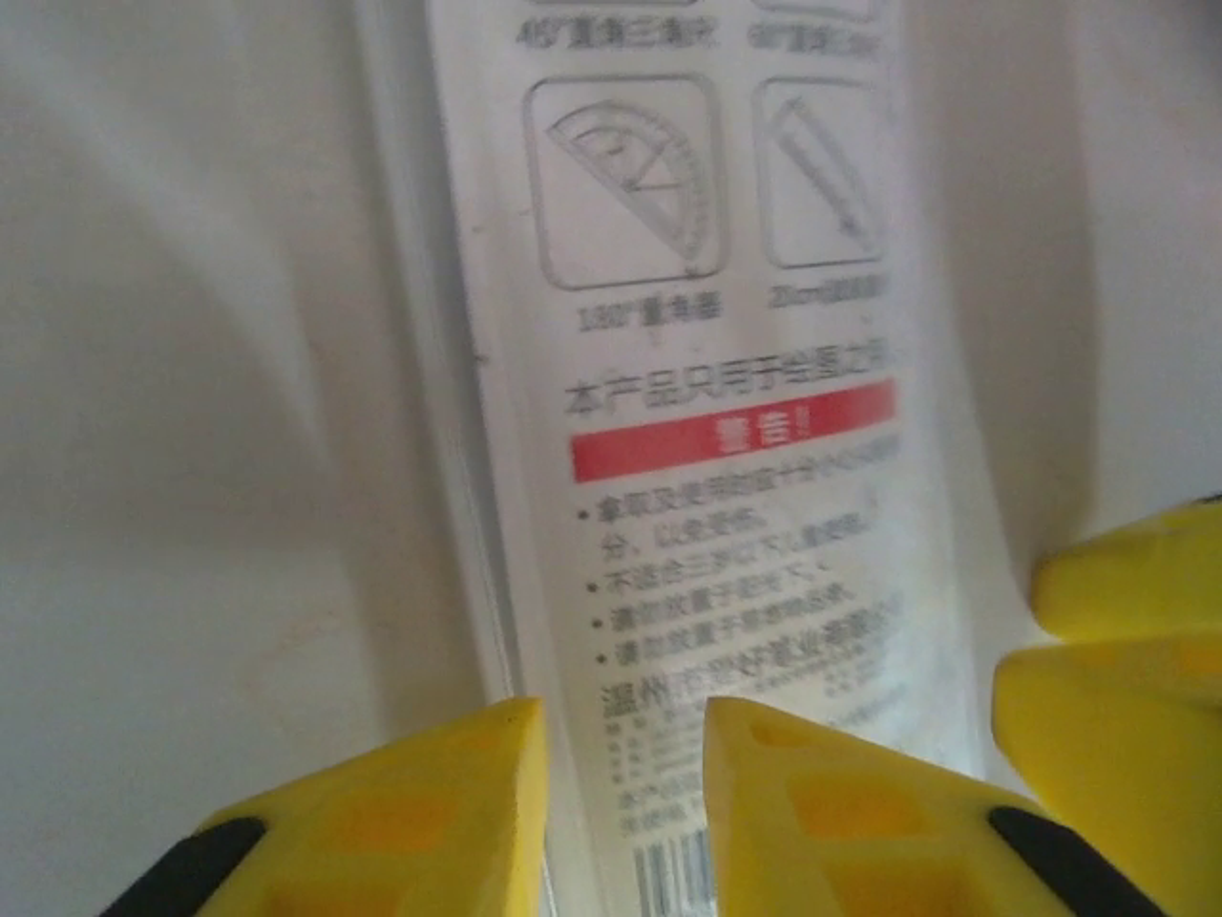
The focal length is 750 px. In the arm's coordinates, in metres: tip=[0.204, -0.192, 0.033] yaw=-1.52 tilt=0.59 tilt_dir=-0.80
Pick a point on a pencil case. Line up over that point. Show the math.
Pencil case: at (726, 478)
Going straight down, the gripper lands at: (576, 689)
Error right in the image ≈ 0.023 m
Error up in the image ≈ 0.030 m
Image right, in the arm's axes = (cos(yaw), sin(yaw)) = (cos(-1.52), sin(-1.52)) = (0.051, -0.999)
Image up, in the arm's axes = (-sin(yaw), cos(yaw)) = (0.999, 0.051)
Move = error right * image right + error up * image up = 0.023 * (0.051, -0.999) + 0.030 * (0.999, 0.051) = (0.031, -0.021) m
Goal = tip + move = (0.204, -0.192) + (0.031, -0.021) = (0.235, -0.213) m
Length of the move = sqrt(0.031^2 + (-0.021)^2) = 0.037 m
Lined up to begin with (within 0.02 m)? 0.037 >= 0.02, so no
